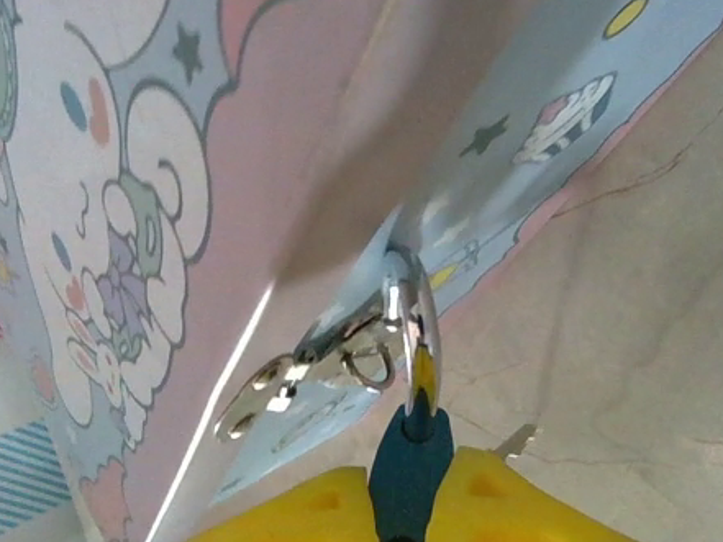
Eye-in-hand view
The point at [664, 56] appears at a camera distance of 0.09m.
The camera is separated from the point at [672, 359] by 0.11m.
Out of the point at [591, 523] and the point at [166, 446], closest to the camera is the point at [591, 523].
The estimated distance from the point at [664, 56] to the point at [63, 118] is 0.09m.
The distance between the lens and the point at [425, 377] is 0.09m.
The point at [63, 118] appears at a camera distance of 0.10m.
Measured point to point, the point at [672, 359] and the point at [425, 377] are 0.05m apart.
